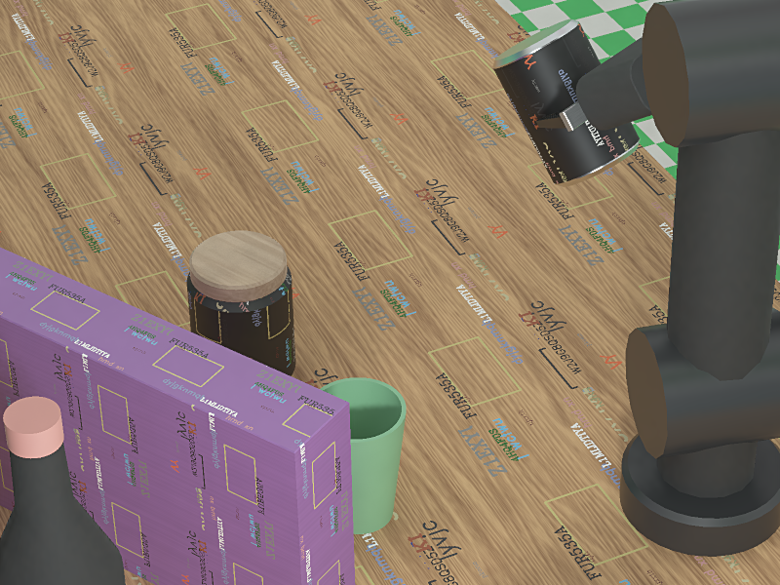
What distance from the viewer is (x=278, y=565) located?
4.687ft

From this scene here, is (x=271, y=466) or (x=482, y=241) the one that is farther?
(x=482, y=241)

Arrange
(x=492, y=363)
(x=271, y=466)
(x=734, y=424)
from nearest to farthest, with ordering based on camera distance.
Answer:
(x=271, y=466), (x=734, y=424), (x=492, y=363)

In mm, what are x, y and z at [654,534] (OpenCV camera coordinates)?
(177, 162, 1540)

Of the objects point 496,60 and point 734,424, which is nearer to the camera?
point 734,424

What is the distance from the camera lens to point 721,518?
4.978 ft

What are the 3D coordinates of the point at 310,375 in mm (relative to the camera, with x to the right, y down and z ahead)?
(-59, 61, 1693)

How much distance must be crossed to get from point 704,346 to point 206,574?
0.351 metres

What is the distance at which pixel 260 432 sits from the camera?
1.372 metres

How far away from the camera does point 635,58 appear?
5.336 feet

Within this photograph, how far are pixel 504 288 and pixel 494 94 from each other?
27.4cm

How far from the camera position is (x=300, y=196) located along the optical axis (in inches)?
73.70

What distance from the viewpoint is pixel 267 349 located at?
64.76 inches

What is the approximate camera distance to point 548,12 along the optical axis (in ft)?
11.139

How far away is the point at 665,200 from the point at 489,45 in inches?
10.81

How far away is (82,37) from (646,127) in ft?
4.107

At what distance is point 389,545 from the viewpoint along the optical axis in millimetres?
1551
